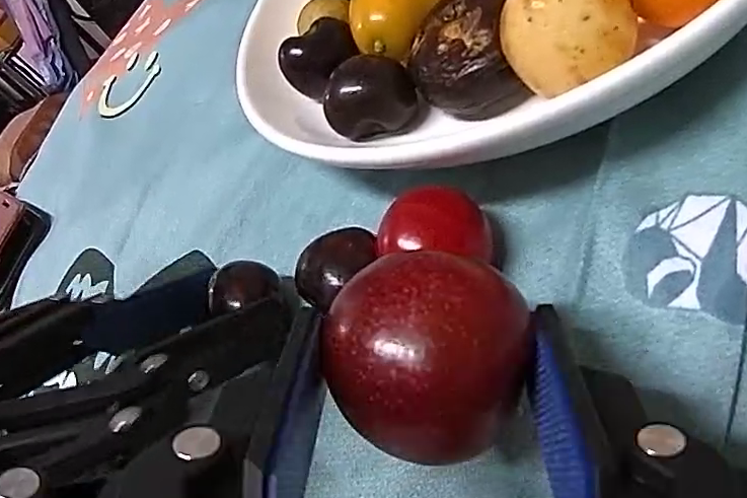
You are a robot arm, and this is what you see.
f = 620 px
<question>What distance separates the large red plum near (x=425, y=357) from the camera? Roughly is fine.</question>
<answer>10 cm</answer>
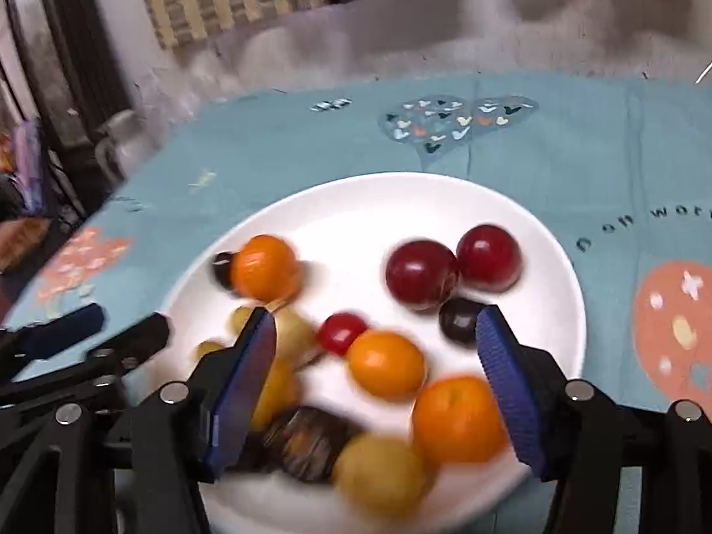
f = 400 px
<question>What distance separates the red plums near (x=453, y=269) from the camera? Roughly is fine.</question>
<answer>21 cm</answer>
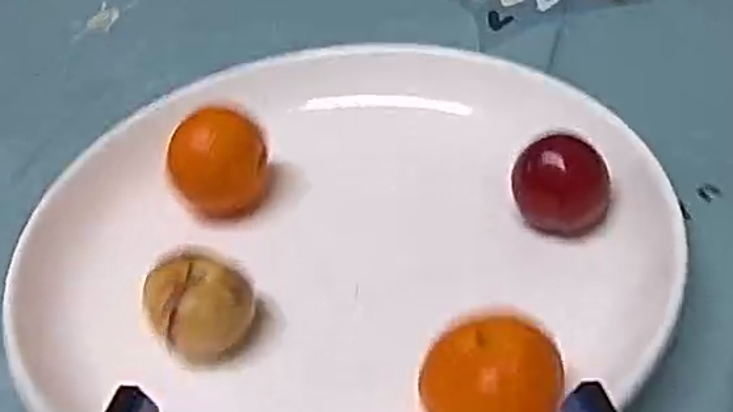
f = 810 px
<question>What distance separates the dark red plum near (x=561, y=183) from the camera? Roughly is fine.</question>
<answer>30 cm</answer>
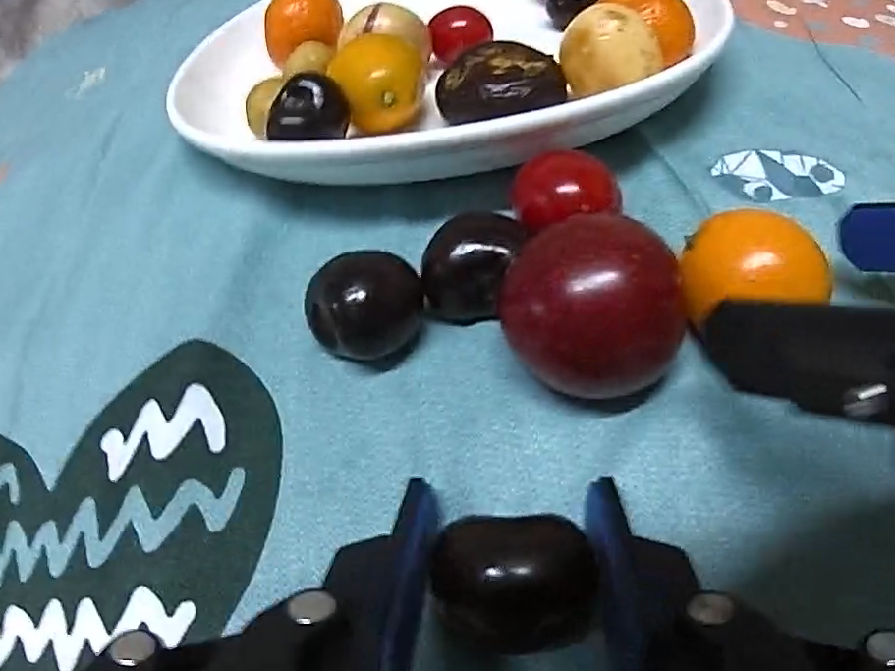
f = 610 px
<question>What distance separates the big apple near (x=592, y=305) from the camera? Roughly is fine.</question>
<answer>12 cm</answer>
